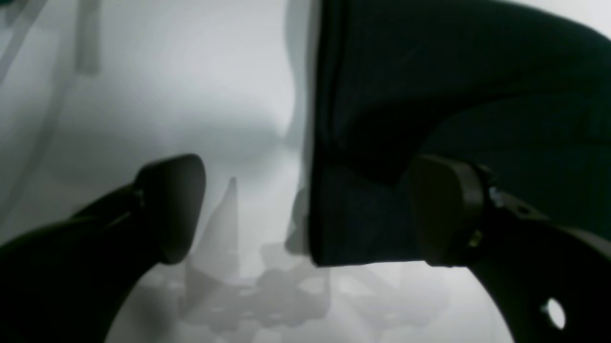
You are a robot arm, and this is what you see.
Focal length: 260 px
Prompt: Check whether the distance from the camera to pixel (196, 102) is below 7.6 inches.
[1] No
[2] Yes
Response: 2

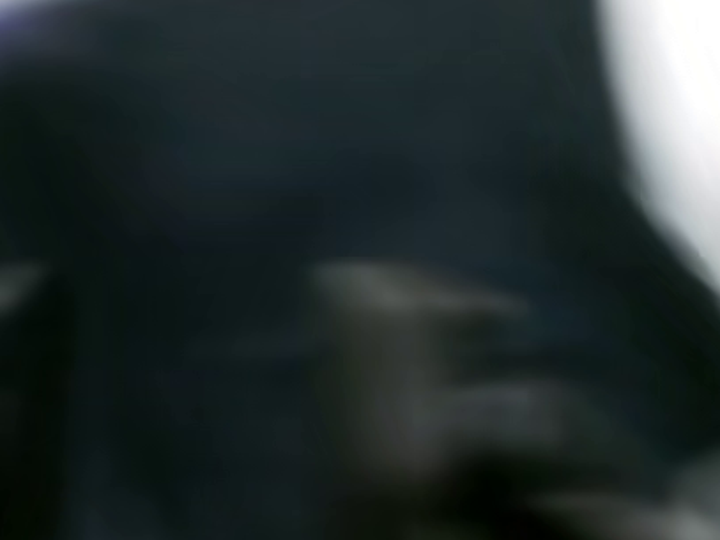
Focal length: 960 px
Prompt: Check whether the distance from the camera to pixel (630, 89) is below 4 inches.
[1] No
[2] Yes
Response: 1

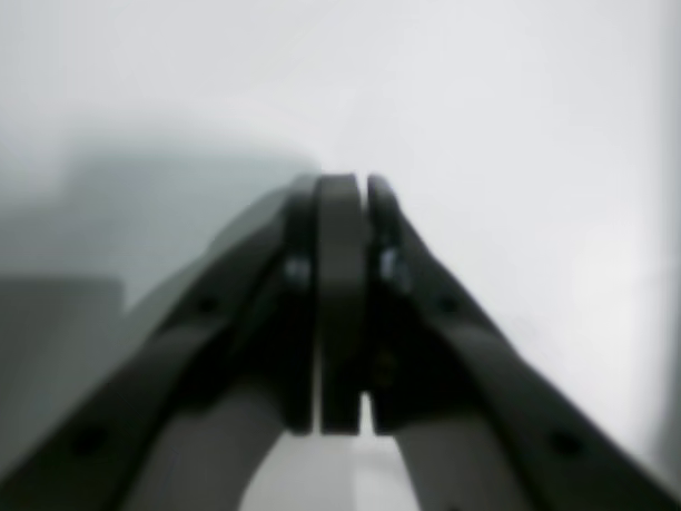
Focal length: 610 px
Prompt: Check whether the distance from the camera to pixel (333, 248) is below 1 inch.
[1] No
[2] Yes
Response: 1

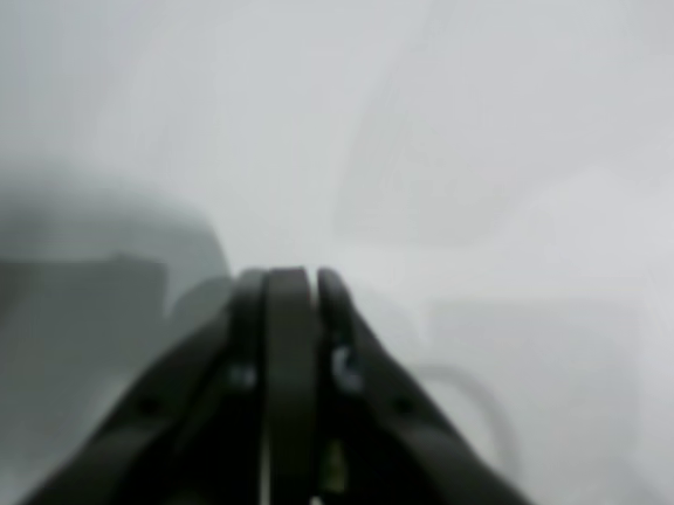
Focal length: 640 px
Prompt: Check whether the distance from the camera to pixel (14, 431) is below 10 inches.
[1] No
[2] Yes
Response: 2

